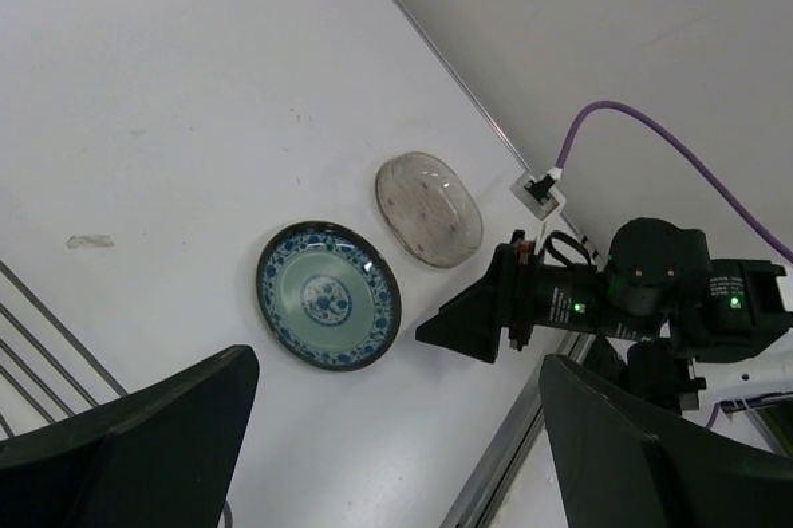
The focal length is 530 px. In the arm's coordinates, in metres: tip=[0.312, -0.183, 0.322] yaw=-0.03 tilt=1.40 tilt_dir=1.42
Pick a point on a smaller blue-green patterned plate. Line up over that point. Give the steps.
Smaller blue-green patterned plate: at (326, 287)
Where the gripper would land: (170, 488)
Error right in the picture ≈ 0.101 m
Error up in the picture ≈ 0.194 m
Picture right, in the arm's axes = (cos(yaw), sin(yaw)) = (cos(-0.03), sin(-0.03)) = (1.000, -0.030)
Picture up, in the arm's axes = (-sin(yaw), cos(yaw)) = (0.030, 1.000)
Move = error right · picture right + error up · picture up = 0.101 · (1.000, -0.030) + 0.194 · (0.030, 1.000) = (0.107, 0.191) m
Goal = tip + move = (0.312, -0.183) + (0.107, 0.191) = (0.419, 0.008) m
Distance to move = √(0.107² + 0.191²) = 0.219 m
Lined up to begin with (within 0.02 m)? 0.219 ≥ 0.02, so no
